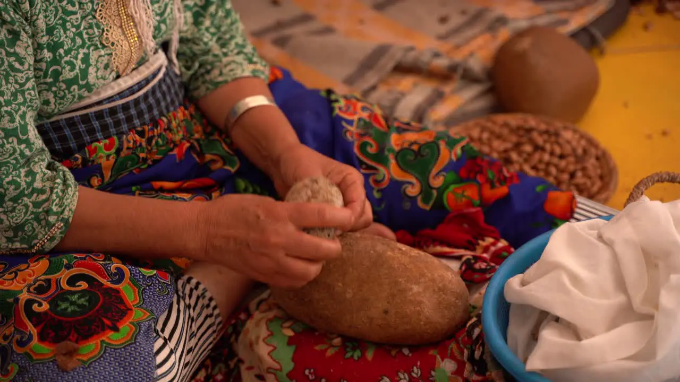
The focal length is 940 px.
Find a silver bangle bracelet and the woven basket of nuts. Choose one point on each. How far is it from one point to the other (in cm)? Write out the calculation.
Silver bangle bracelet: pixel (246, 107), depth ≈ 115.6 cm
Woven basket of nuts: pixel (546, 152), depth ≈ 144.7 cm
Difference in the image plane ≈ 43.3 cm
Depth difference = 144.7 - 115.6 = 29.1 cm
Straight-line distance = sqrt(difference in the image plane^2 + depth difference^2) = sqrt(43.3^2 + 29.1^2) = 52.2 cm
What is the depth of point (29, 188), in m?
0.936
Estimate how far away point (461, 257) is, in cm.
109.8
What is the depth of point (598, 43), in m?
1.801
